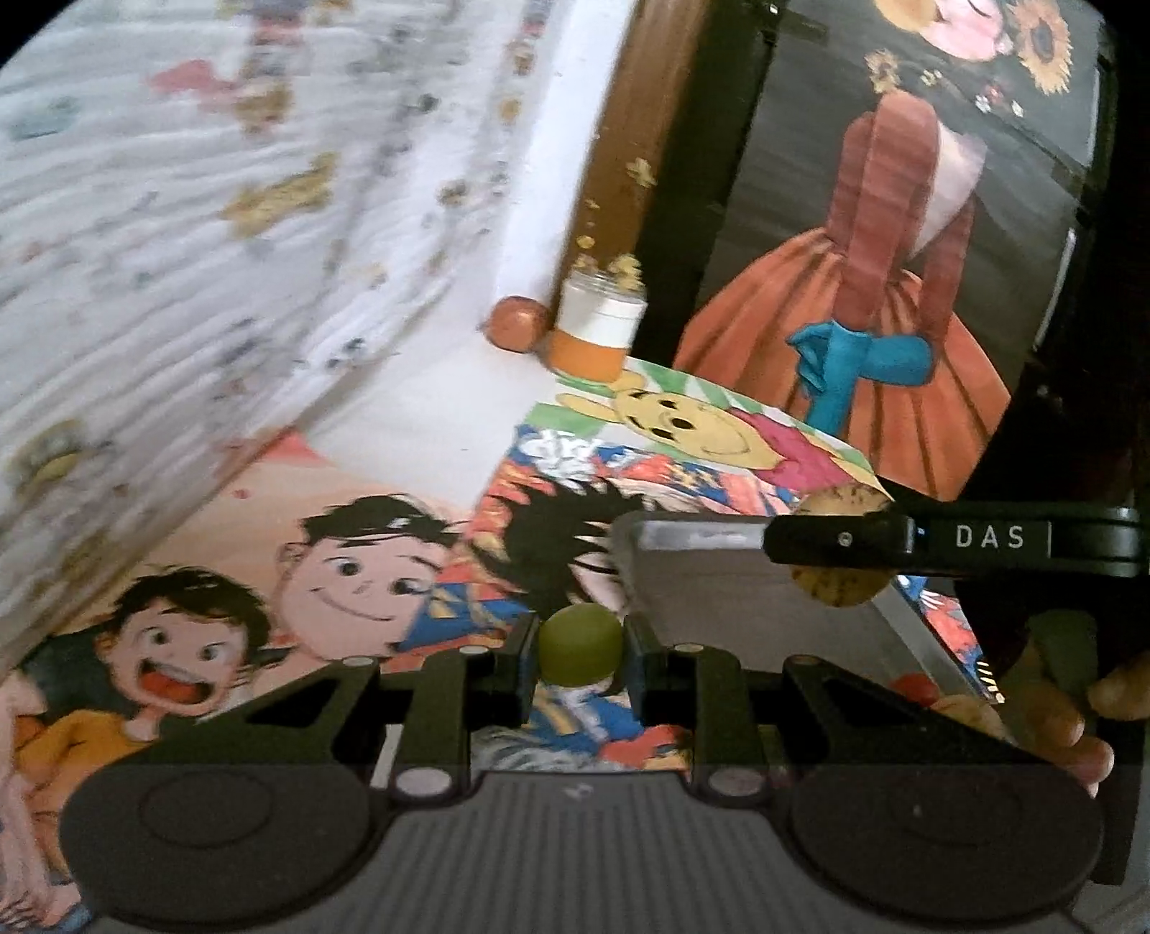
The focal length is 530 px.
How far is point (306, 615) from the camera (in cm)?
20.3
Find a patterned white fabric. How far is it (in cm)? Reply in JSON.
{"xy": [180, 216], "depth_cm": 12.4}
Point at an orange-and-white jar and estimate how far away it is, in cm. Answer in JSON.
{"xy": [600, 324], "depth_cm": 49.3}
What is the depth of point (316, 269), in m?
0.221
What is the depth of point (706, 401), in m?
0.563
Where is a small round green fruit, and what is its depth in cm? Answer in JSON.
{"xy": [581, 645], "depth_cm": 13.6}
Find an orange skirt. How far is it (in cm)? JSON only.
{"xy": [911, 425], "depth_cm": 77.0}
